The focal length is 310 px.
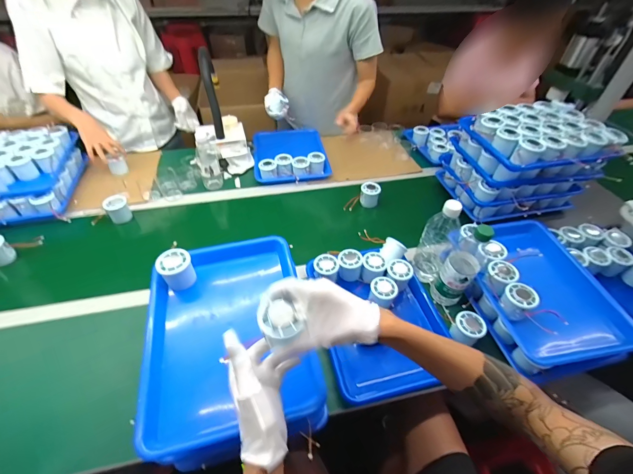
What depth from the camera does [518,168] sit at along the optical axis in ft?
2.27

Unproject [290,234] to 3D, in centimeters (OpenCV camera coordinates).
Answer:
(-10.8, -0.9, 131.9)

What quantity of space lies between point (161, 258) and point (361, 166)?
87.6 cm

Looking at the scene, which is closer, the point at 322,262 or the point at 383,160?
the point at 322,262

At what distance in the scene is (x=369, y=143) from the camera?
3.870ft

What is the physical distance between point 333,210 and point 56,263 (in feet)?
2.94

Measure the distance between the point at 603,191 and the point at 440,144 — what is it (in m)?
0.48

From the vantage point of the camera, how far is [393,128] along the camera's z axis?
1.20 metres

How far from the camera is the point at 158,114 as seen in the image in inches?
47.32

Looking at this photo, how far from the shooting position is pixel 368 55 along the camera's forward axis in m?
0.95

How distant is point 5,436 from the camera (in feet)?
1.97

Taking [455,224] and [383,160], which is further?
[383,160]

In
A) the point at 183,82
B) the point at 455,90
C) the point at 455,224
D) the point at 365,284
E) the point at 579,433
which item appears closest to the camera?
the point at 579,433

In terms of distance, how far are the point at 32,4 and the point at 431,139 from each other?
1.30m

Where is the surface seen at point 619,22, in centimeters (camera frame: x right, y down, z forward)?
(99.5, -70.4, 102.2)

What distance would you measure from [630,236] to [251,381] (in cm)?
96.7

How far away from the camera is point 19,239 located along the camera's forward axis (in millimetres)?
827

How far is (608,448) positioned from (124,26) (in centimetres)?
145.7

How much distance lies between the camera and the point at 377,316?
364 millimetres

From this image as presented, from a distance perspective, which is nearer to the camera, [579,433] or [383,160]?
[579,433]

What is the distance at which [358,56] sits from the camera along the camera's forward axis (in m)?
0.97

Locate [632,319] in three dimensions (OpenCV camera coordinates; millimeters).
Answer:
(611, 160, 602)

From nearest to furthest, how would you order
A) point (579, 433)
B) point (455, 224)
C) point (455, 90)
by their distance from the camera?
point (579, 433), point (455, 224), point (455, 90)
